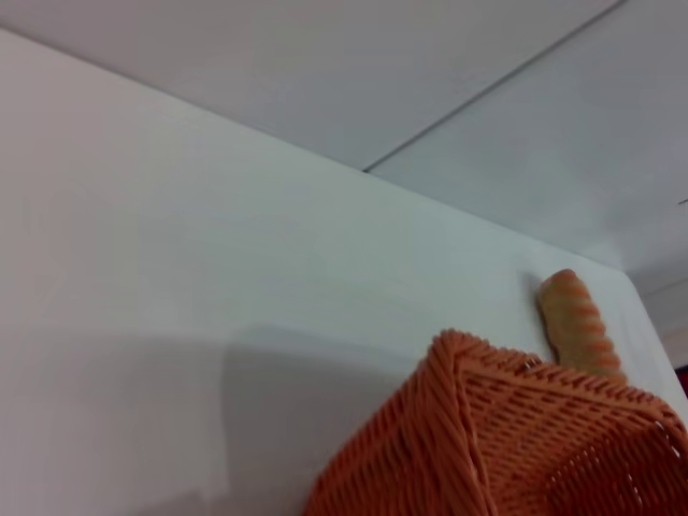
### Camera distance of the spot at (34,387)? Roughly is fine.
Approx. 212mm

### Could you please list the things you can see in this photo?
An orange woven basket and a ridged, golden-brown item that looks like bread are on a white surface.

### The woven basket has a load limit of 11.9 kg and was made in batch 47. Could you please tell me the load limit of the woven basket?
11.9 kg

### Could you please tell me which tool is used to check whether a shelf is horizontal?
A spirit level

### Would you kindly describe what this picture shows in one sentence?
A close view of a white surface shows part of an orange woven basket at the lower right, with a ridged, bread-like item just behind it and pale panels in the background.

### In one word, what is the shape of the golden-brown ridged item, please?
Elongated

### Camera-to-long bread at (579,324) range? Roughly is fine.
Approx. 552mm

